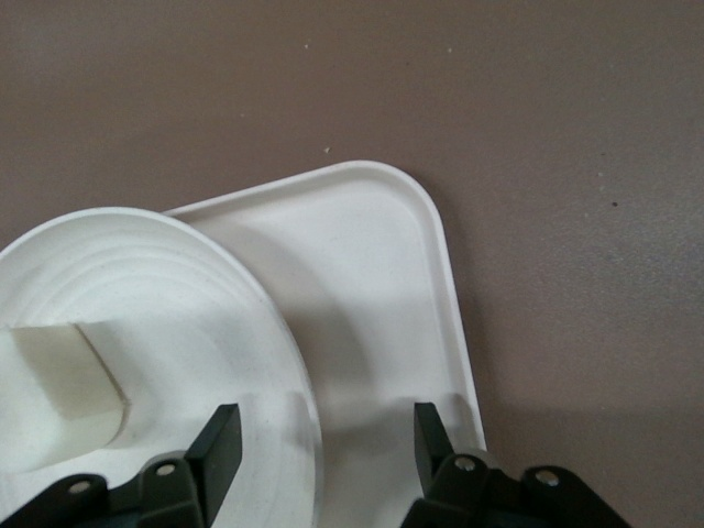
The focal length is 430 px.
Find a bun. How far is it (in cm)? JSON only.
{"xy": [62, 385], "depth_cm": 17.1}
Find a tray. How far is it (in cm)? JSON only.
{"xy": [384, 276], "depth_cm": 16.5}
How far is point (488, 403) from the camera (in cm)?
15.5
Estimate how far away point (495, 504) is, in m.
0.102
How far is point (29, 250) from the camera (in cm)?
18.9
